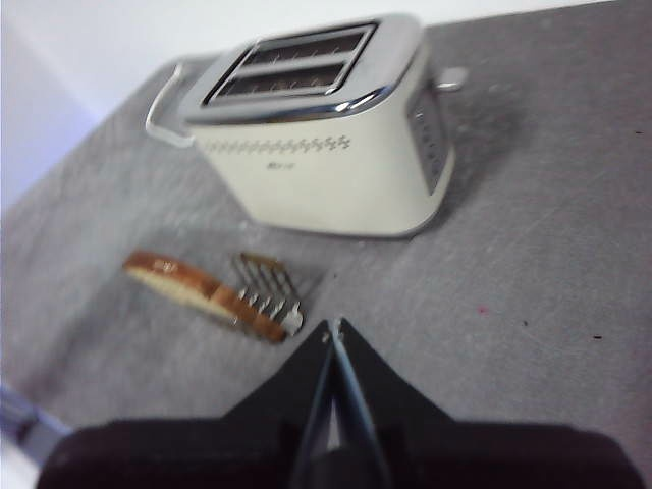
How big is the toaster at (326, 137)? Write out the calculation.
True span: about 24.1 cm
Opposite edges: (209, 160), (441, 116)
Apparent span = sqrt((441 - 209)^2 + (160 - 116)^2) = 236 px
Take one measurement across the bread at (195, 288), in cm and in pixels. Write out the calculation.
True span: about 15.7 cm
Opposite edges: (127, 258), (282, 328)
Apparent span = sqrt((282 - 127)^2 + (328 - 258)^2) = 170 px
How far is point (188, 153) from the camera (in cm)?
78.2
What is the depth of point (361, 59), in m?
0.397
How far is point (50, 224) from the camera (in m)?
0.785
